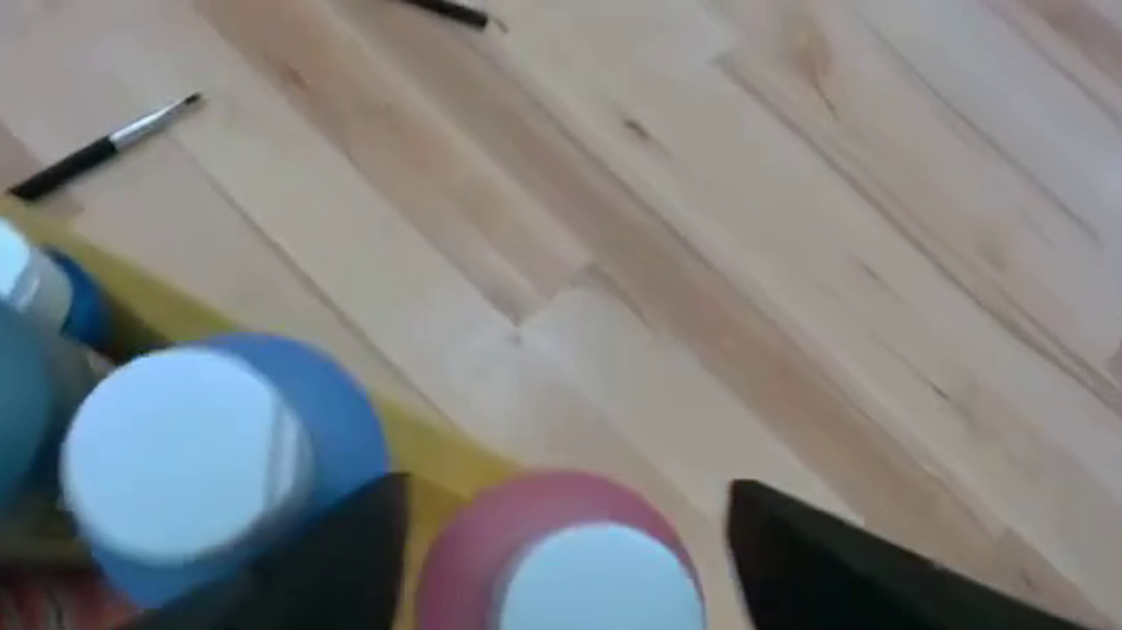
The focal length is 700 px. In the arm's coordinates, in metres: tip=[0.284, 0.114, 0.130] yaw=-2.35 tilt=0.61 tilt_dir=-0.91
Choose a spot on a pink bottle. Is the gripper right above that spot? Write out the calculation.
Pink bottle: pixel (569, 618)
Going straight down, the gripper lands at: (497, 535)
Gap right in the picture ~ -0.004 m
Gap up in the picture ~ -0.016 m
Picture right, in the arm's axes = (cos(yaw), sin(yaw)) = (cos(-2.35), sin(-2.35)) = (-0.703, -0.711)
Picture up, in the arm's axes = (-sin(yaw), cos(yaw)) = (0.711, -0.703)
Move = gap right * picture right + gap up * picture up = -0.004 * (-0.703, -0.711) + (-0.016) * (0.711, -0.703) = (-0.009, 0.014) m
New position = tip + move = (0.284, 0.114) + (-0.009, 0.014) = (0.275, 0.128) m
Length of the move = sqrt((-0.009)**2 + 0.014**2) = 0.017 m
Lined up (within 0.02 m)? 0.017 < 0.02, so yes
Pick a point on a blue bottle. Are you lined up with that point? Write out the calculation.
Blue bottle: pixel (220, 469)
Going straight down, the gripper lands at: (497, 535)
Gap right in the picture ~ -0.048 m
Gap up in the picture ~ 0.002 m
Picture right, in the arm's axes = (cos(yaw), sin(yaw)) = (cos(-2.35), sin(-2.35)) = (-0.703, -0.711)
Picture up, in the arm's axes = (-sin(yaw), cos(yaw)) = (0.711, -0.703)
Move = gap right * picture right + gap up * picture up = -0.048 * (-0.703, -0.711) + 0.002 * (0.711, -0.703) = (0.035, 0.033) m
New position = tip + move = (0.284, 0.114) + (0.035, 0.033) = (0.319, 0.147) m
Length of the move = sqrt(0.035**2 + 0.033**2) = 0.048 m
Lined up (within 0.02 m)? 0.048 >= 0.02, so no
